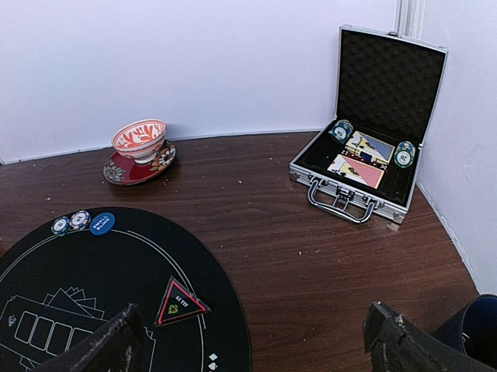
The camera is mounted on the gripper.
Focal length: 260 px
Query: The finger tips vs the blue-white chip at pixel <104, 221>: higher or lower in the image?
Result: lower
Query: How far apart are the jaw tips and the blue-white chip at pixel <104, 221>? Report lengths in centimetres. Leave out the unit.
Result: 38
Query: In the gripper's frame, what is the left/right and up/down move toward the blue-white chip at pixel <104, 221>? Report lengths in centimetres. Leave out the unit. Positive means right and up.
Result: (-25, -12)
